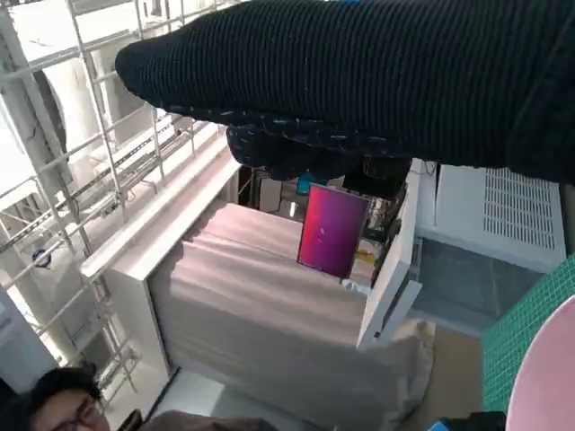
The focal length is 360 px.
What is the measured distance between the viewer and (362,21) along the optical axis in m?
0.065

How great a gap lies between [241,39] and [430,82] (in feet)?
0.123

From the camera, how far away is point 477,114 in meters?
0.061

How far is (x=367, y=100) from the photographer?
67 mm

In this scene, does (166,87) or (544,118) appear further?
(166,87)

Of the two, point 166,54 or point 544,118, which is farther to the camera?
point 166,54

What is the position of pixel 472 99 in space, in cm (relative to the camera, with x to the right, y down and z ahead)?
(3.1, -1.9, 6.0)

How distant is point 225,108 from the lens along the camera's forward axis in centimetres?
7.9

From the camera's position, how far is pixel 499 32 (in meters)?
0.056

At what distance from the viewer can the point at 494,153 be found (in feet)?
0.206

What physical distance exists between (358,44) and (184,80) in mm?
37

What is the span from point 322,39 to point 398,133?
0.89 inches

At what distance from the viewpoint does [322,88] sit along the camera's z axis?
0.069 m

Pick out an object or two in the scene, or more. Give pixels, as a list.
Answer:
- person (63, 409)

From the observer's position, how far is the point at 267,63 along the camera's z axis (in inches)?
2.77

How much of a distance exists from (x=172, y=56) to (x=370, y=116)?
0.045m

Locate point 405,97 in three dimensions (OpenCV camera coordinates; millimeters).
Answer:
(21, -21, 65)
